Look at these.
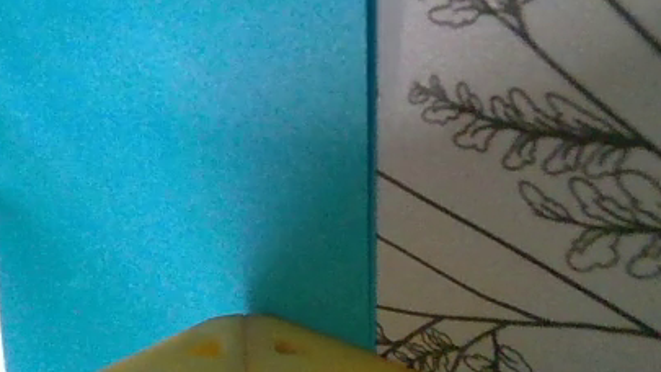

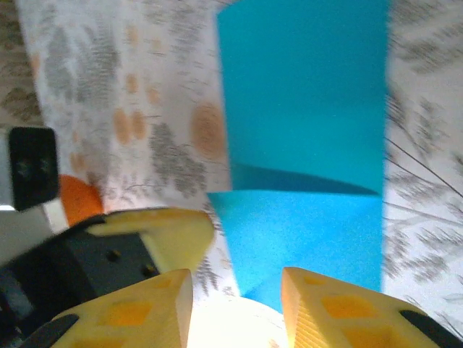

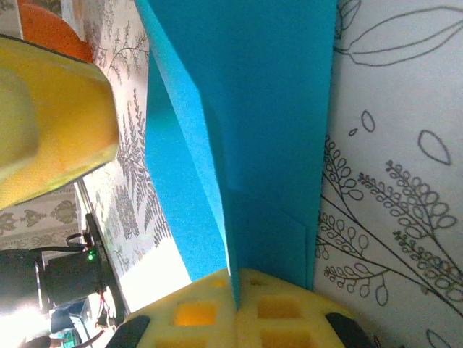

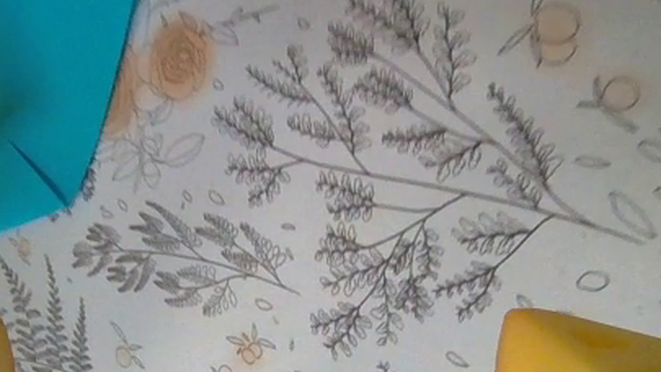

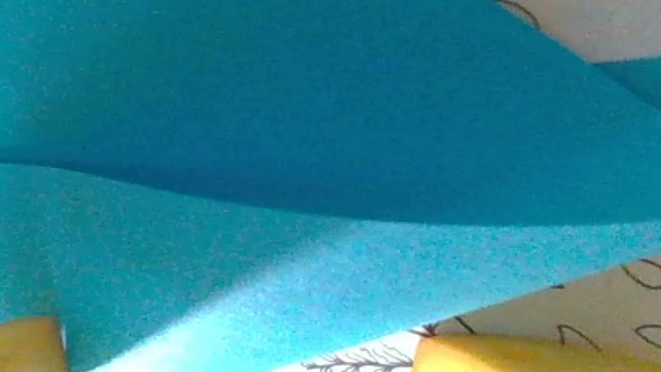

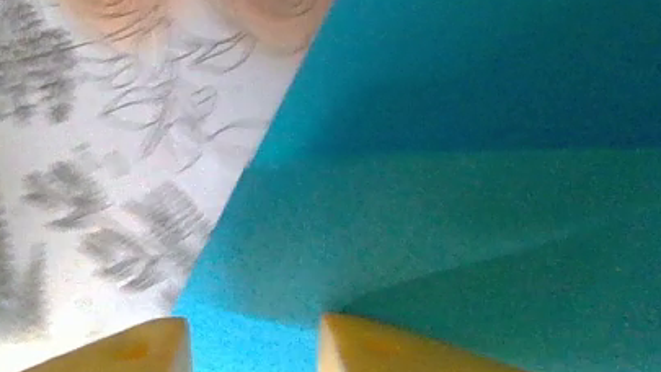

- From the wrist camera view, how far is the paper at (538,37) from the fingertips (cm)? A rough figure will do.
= 6
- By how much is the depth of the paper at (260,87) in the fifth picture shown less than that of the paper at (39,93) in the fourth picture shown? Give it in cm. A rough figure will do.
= 19
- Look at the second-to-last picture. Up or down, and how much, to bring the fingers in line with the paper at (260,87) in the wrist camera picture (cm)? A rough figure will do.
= up: 4
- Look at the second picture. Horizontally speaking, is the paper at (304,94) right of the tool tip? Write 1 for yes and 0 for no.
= 1
